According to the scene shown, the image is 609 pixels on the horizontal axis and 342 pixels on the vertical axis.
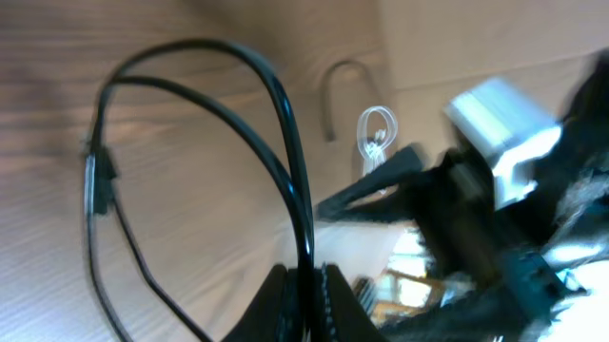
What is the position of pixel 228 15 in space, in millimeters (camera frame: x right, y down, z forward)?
(-91, -184, 361)

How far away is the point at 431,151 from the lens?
81.7 cm

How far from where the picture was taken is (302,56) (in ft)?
1.58

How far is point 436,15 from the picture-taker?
0.71 metres

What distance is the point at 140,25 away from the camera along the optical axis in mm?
275

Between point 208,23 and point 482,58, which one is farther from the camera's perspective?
point 482,58

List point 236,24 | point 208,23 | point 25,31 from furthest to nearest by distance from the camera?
point 236,24 > point 208,23 > point 25,31

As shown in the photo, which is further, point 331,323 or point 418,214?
point 418,214

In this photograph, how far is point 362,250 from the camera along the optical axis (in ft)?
2.09

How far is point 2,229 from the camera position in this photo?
19.8 centimetres

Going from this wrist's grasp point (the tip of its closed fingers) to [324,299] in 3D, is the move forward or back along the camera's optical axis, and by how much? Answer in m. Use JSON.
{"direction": "back", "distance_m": 0.024}

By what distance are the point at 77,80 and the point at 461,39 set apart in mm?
741

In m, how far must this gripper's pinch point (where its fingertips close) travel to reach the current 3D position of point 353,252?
0.53

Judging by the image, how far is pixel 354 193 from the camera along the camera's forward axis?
0.656ft

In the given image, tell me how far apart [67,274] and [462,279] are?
272 mm

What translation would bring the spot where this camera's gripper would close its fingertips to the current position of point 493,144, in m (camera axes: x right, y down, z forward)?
(0.072, -0.044, 0.022)

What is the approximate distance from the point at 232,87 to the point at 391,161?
0.24 meters

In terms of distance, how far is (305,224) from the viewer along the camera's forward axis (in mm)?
82

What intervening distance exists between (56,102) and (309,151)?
32.7 centimetres

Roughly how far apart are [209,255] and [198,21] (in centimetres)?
25.0

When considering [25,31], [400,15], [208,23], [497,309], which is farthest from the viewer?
[400,15]

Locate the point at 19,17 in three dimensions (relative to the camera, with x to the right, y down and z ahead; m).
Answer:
(-0.195, -0.105, 0.208)

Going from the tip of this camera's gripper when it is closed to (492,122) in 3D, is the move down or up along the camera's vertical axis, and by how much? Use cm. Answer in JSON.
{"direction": "up", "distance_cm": 5.3}

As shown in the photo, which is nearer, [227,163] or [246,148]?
[227,163]

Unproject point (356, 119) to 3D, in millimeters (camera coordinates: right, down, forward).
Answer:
(102, -108, 636)

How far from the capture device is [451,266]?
0.19 m
